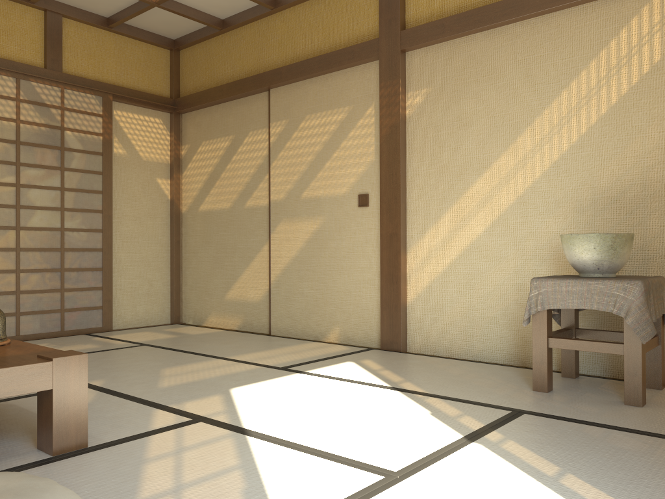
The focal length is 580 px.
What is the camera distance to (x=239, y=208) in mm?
5547

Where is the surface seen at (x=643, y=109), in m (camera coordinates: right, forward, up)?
(1.76, 3.26, 0.79)

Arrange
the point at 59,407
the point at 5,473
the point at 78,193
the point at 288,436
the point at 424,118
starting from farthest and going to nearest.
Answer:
the point at 78,193, the point at 424,118, the point at 288,436, the point at 59,407, the point at 5,473

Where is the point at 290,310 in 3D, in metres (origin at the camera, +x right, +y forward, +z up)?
(-0.37, 5.06, -0.54)

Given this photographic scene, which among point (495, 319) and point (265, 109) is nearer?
point (495, 319)

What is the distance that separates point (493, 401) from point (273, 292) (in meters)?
2.76

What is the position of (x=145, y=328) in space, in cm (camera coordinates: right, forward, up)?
(-183, 563, -77)

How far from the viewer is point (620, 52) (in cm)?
334

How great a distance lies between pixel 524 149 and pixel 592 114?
0.45 m

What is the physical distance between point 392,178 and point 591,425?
2.35 metres

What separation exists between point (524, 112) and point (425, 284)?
1.35 meters

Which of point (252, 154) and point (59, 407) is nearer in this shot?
point (59, 407)

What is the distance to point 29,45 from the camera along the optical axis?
5.03 meters

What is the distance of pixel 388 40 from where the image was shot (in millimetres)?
4309

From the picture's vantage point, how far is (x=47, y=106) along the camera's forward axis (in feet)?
16.5

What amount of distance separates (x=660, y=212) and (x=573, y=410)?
1.32 meters

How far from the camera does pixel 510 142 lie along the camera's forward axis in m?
3.77

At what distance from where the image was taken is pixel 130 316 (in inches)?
226

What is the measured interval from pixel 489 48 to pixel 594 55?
0.70m

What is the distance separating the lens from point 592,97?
135 inches

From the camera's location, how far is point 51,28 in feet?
16.8

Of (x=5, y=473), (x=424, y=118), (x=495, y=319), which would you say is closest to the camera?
(x=5, y=473)

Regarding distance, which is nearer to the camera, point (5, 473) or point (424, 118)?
point (5, 473)
